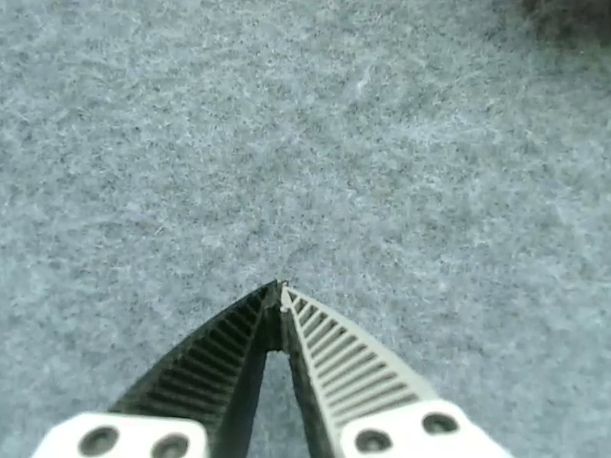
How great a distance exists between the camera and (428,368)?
0.440ft

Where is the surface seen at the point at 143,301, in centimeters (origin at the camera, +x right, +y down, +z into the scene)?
(-5.1, 2.3, 13.7)

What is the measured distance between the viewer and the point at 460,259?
13.7cm

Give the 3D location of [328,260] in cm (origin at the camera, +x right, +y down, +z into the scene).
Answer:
(0.7, 1.0, 13.8)

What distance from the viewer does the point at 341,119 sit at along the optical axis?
143 millimetres

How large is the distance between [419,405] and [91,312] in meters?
0.106

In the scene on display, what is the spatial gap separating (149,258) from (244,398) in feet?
0.206

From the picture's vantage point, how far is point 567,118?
142 millimetres

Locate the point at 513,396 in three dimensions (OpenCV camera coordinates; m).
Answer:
(0.064, 0.051, 0.133)

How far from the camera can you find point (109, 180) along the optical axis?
0.463ft

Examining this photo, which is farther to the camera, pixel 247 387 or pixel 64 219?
pixel 64 219

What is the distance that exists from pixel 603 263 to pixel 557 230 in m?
0.018

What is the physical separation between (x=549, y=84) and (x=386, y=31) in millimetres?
57

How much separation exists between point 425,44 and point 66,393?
0.162 m

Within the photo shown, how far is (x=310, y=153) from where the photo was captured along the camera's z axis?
0.142 m

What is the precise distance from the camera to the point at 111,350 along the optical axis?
135mm

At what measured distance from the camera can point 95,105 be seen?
0.144 m

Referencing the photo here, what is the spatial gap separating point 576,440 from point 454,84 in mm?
118

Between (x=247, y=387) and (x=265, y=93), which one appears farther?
(x=265, y=93)

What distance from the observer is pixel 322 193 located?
0.140 meters
